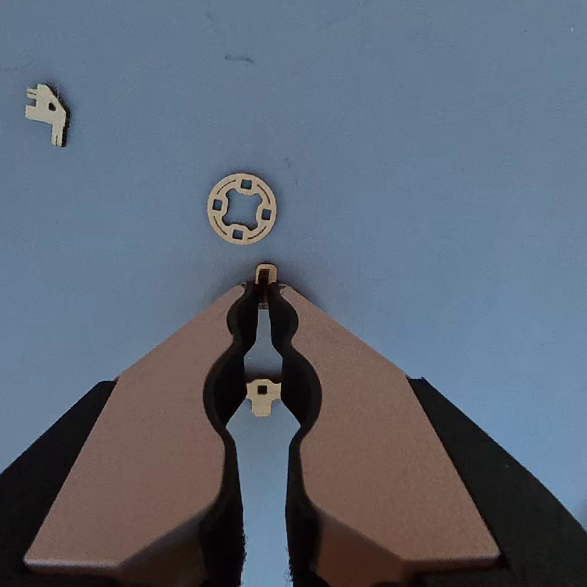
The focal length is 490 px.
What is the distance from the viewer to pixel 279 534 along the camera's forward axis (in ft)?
0.596

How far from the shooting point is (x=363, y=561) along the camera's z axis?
64 mm

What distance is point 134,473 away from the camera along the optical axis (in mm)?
74

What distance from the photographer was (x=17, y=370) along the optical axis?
0.537 ft

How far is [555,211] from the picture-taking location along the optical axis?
0.164 metres

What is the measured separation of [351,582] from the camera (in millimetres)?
67

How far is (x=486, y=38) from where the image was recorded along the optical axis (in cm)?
15.3

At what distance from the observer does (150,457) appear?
0.076m
